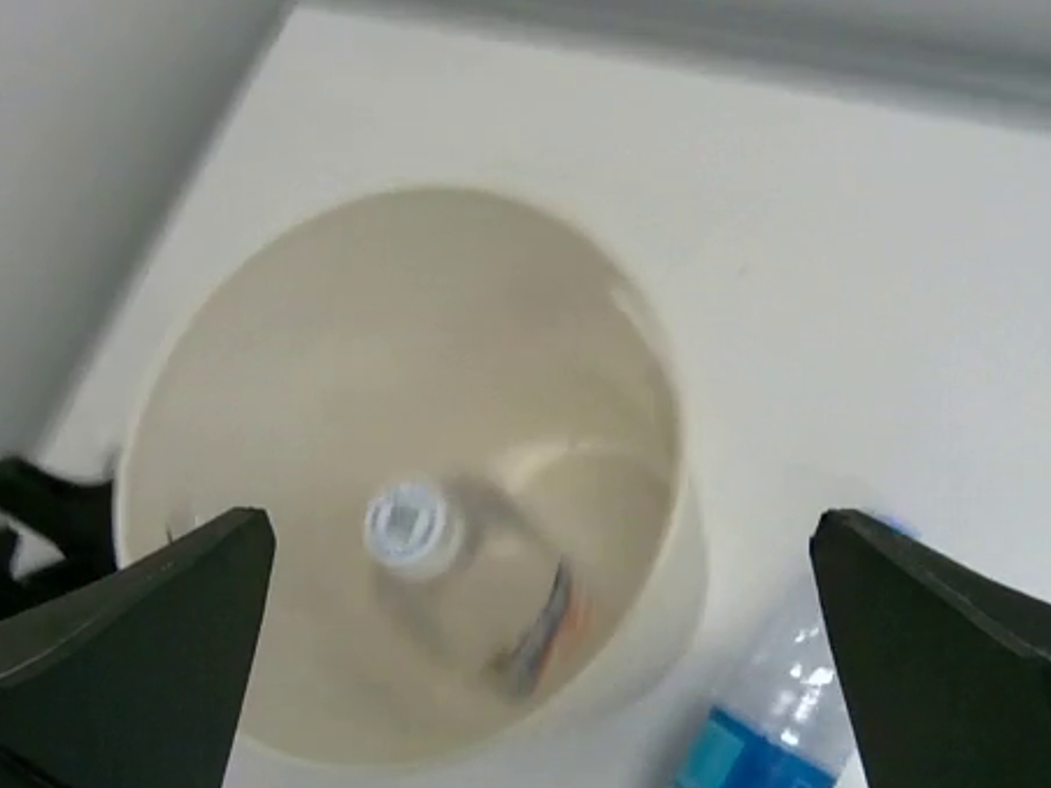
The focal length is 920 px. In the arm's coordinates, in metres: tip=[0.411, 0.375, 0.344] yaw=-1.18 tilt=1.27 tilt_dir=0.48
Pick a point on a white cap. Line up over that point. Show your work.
White cap: at (412, 519)
Going straight down, the gripper lands at: (722, 699)
Gap right in the image: about -0.140 m
Gap up in the image: about 0.084 m
Image right, in the arm's axes = (cos(yaw), sin(yaw)) = (cos(-1.18), sin(-1.18)) = (0.381, -0.925)
Image up, in the arm's axes = (-sin(yaw), cos(yaw)) = (0.925, 0.381)
Move = gap right * image right + gap up * image up = -0.140 * (0.381, -0.925) + 0.084 * (0.925, 0.381) = (0.024, 0.162) m
Goal = tip + move = (0.411, 0.375) + (0.024, 0.162) = (0.435, 0.537) m
Length of the move = sqrt(0.024^2 + 0.162^2) = 0.164 m
Lined up already (within 0.02 m)? 0.164 >= 0.02, so no
